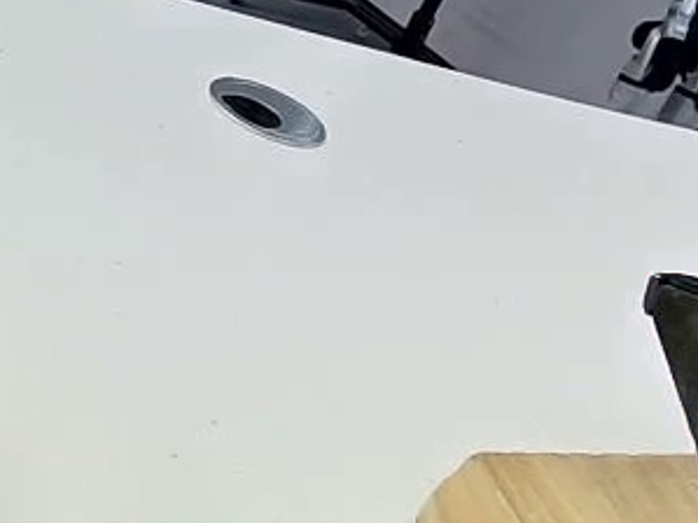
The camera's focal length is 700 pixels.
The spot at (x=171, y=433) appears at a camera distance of 0.167 metres.
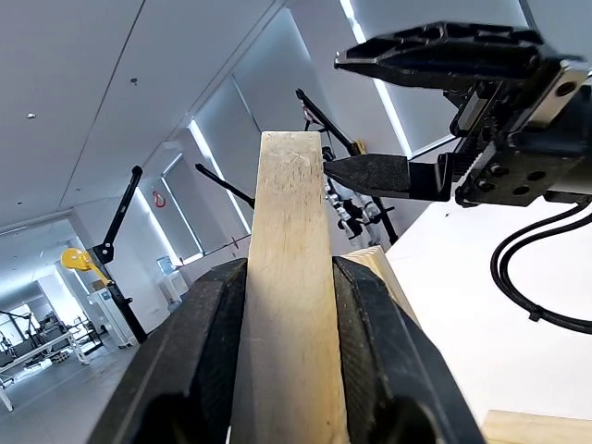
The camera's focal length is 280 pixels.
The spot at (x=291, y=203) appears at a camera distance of 0.108 metres.
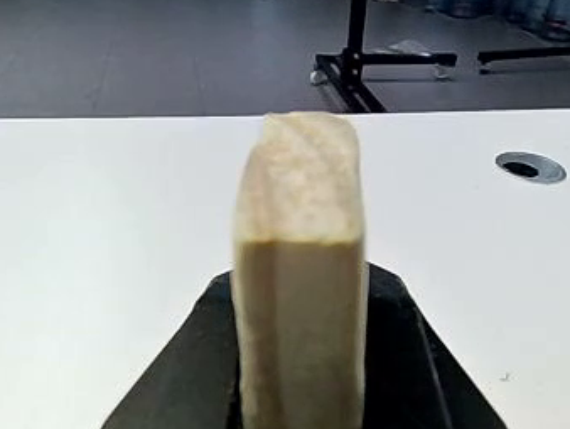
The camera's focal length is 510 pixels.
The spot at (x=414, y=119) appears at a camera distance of 0.525 metres.
